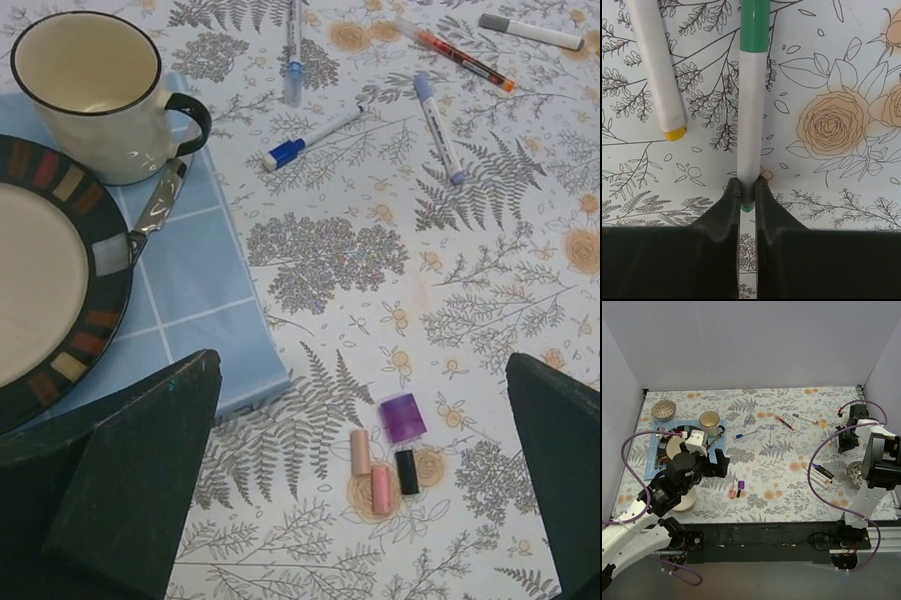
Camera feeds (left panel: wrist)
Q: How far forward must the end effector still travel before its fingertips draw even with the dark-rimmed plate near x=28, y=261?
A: Still 15.6 cm.
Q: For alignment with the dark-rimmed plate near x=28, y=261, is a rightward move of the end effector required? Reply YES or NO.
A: NO
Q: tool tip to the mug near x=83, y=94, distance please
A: The gap is 35.2 cm.
